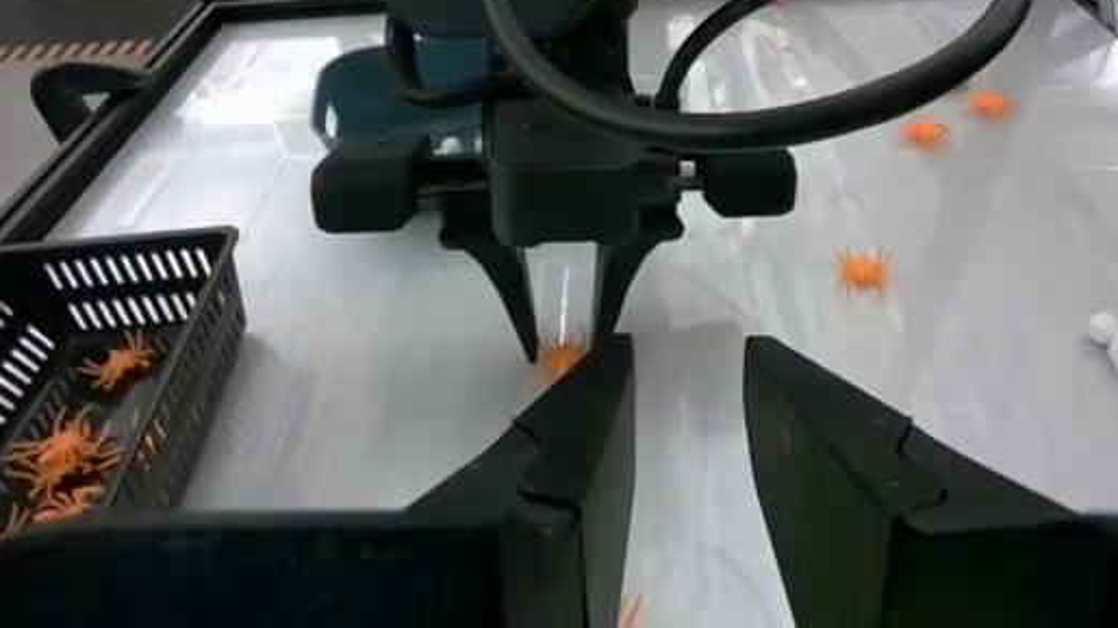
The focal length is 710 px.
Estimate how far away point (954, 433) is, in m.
0.287
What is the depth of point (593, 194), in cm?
21.4
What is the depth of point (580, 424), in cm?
7.5
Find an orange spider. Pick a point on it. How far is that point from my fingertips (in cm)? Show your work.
Where the fingertips would meet: at (692, 366), depth ≈ 11.0 cm
Orange spider: at (865, 277), depth ≈ 35.2 cm
Forward = object depth - fingertip depth = 35.2 - 11.0 = 24.2 cm
Right of the fingertips ≈ 10.9 cm
Down from the fingertips ≈ -0.2 cm
Total distance = √(forward² + right² + down²) = √(24.2² + 10.9² + (-0.2)²) = 26.5 cm
